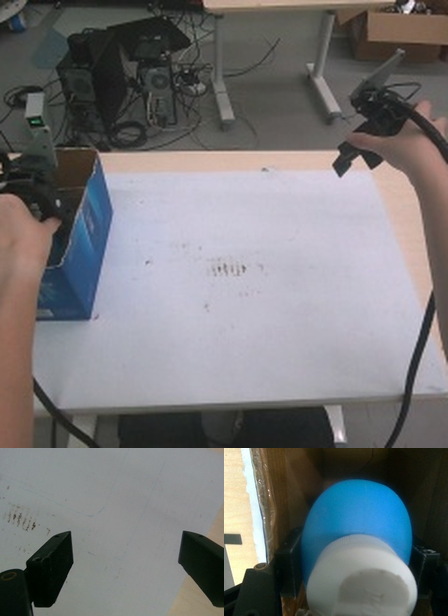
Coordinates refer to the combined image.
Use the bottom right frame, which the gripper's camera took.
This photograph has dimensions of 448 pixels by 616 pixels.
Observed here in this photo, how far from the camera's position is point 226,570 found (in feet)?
3.267

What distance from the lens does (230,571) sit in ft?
3.261

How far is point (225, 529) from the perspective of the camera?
274 mm

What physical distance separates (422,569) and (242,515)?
28.3 centimetres

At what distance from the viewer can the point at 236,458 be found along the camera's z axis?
233 mm

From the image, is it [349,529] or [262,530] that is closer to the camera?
[349,529]

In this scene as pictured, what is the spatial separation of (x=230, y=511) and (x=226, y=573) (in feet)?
3.218

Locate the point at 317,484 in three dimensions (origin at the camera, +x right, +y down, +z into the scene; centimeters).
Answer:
(-2.3, -5.8, 18.3)

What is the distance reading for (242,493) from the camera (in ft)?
0.819

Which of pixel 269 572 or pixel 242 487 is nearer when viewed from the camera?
pixel 269 572

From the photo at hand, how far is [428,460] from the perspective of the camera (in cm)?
10.4

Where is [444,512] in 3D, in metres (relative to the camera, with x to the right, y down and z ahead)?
(0.060, -0.011, 0.084)

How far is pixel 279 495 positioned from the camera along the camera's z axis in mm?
85

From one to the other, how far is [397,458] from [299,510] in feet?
0.427

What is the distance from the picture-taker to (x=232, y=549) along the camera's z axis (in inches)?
11.28

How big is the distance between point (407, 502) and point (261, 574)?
0.374ft

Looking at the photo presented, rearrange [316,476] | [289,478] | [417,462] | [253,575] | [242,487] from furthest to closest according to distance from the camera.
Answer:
[242,487]
[316,476]
[417,462]
[289,478]
[253,575]
